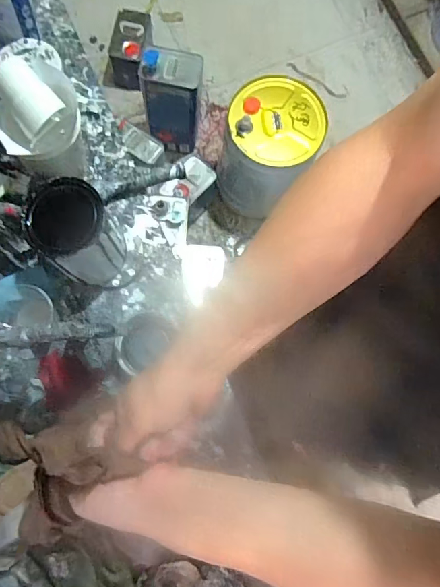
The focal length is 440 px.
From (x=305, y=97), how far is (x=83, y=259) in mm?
916

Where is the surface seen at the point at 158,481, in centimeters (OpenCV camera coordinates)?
(-5.6, 16.7, 37.5)

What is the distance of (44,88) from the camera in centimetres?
57.6

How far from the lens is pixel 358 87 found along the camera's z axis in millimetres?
1632

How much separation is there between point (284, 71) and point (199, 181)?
0.621 meters

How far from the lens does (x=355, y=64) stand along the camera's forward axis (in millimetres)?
1611

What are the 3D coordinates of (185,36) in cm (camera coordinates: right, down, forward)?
(-14.8, -100.3, 178.8)

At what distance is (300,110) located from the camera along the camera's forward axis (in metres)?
1.241

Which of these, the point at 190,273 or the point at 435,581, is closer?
the point at 435,581

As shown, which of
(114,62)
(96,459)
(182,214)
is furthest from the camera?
(114,62)

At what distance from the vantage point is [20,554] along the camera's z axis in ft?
1.593

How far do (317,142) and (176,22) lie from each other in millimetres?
922

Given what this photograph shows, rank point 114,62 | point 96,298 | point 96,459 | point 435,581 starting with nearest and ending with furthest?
point 435,581, point 96,459, point 96,298, point 114,62

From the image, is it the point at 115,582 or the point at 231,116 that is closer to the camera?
the point at 115,582

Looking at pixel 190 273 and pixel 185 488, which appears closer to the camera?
pixel 185 488

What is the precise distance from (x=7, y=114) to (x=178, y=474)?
0.505 meters

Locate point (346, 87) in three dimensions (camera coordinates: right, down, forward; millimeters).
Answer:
(425, -711, 1620)

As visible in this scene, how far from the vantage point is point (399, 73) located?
1642 millimetres

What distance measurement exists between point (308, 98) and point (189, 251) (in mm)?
528

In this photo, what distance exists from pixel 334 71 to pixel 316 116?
1.542 feet

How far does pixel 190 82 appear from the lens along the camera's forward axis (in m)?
1.281

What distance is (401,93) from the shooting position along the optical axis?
166.1 centimetres

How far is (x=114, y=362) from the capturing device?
63.3 cm
